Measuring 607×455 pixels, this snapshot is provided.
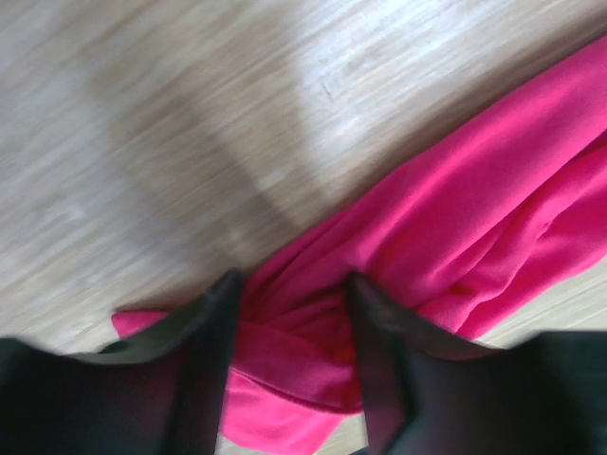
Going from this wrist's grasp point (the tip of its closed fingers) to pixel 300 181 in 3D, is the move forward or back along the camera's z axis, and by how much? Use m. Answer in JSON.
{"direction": "back", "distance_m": 0.021}

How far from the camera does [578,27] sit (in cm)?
11.6

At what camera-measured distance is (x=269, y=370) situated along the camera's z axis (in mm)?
137

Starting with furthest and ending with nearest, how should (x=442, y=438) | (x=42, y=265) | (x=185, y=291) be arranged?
(x=185, y=291) → (x=42, y=265) → (x=442, y=438)

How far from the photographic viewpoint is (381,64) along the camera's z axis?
4.22 inches

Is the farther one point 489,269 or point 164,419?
point 489,269

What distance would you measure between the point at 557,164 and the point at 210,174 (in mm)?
114

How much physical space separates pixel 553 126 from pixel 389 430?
0.342 feet

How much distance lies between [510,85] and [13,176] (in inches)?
6.08

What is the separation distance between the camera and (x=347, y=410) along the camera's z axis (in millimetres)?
140

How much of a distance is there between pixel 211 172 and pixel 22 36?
5.4 cm

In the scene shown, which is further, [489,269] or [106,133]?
[489,269]

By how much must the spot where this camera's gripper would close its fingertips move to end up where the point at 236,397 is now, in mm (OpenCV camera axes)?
(-25, 52, 5)

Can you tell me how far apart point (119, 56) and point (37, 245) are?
68 millimetres

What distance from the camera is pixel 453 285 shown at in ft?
0.465

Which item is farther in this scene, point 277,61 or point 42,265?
point 42,265

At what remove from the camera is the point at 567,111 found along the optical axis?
11.6cm

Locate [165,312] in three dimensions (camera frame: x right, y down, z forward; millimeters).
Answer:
(-58, 35, 155)

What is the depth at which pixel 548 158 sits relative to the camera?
0.120m

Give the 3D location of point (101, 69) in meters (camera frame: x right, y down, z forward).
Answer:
(-0.049, -0.039, 0.089)

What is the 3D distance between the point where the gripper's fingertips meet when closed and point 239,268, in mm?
23

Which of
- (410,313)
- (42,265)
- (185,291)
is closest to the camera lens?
(410,313)

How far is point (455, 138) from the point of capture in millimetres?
120

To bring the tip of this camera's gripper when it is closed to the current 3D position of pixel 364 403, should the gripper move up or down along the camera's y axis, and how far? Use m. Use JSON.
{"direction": "down", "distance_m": 0.033}

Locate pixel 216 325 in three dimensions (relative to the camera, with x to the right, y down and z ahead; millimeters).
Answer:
(-24, 26, 102)

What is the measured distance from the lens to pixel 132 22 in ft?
0.276
